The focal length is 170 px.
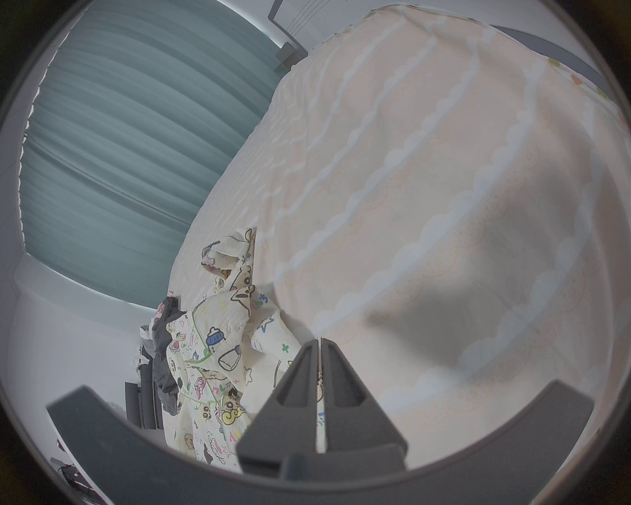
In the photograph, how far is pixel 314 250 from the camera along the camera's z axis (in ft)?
0.584

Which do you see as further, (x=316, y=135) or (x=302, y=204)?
(x=316, y=135)

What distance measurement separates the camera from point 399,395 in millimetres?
78

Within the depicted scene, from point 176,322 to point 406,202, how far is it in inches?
24.88

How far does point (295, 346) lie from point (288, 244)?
0.120 m

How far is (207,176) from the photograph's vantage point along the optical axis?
1.235m

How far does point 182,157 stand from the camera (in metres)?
1.036

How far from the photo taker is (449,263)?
8.9cm

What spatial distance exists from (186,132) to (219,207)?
101.2 centimetres

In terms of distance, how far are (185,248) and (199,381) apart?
1022mm

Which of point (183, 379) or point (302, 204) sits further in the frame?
point (183, 379)

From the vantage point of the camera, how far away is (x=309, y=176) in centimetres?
22.9

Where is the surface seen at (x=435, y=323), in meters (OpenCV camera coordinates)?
(0.071, 0.042, 0.083)

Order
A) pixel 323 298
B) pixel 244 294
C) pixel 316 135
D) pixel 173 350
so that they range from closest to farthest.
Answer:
pixel 323 298 < pixel 244 294 < pixel 316 135 < pixel 173 350

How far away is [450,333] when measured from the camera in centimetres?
7.5

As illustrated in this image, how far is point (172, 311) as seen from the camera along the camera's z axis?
0.531m

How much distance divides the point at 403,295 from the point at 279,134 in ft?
1.568

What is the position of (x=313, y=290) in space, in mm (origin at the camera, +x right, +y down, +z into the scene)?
(-2, 35, 157)

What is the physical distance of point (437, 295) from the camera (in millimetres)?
89

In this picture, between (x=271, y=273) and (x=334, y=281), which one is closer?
(x=334, y=281)

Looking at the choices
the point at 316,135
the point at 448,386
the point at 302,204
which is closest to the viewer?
the point at 448,386

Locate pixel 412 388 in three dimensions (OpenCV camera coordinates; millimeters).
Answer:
(58, 81, 75)

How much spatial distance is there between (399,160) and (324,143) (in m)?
0.134
